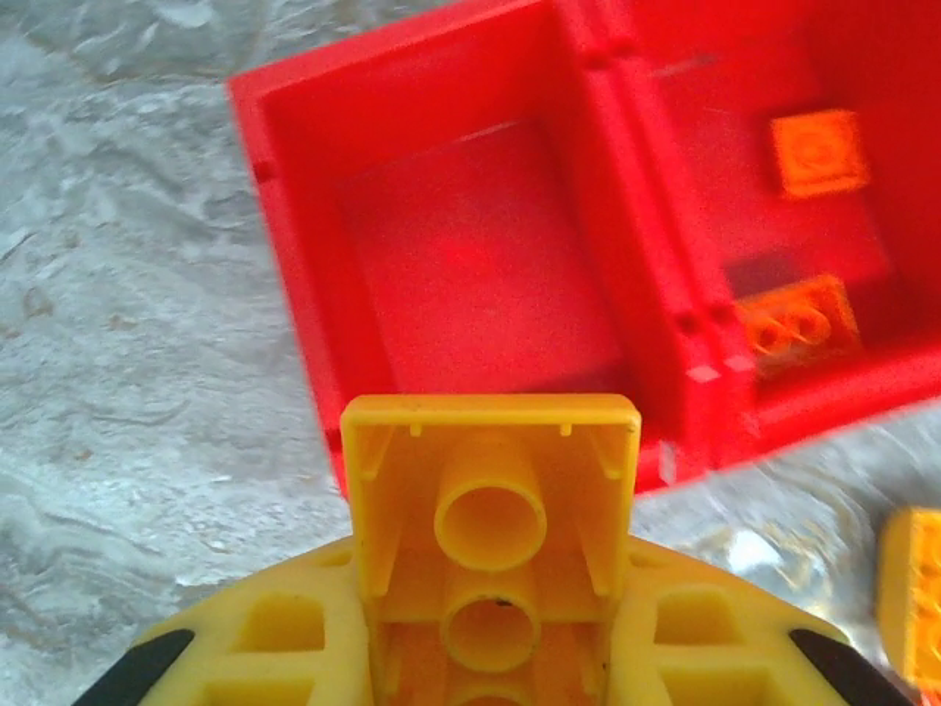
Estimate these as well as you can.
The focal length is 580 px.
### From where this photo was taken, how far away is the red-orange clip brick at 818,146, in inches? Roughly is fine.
approx. 9 in

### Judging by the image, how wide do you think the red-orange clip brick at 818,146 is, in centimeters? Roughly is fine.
approx. 4 cm

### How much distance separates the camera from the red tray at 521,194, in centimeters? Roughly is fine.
approx. 26 cm

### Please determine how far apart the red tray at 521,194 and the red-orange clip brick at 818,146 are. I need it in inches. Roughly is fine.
approx. 5 in

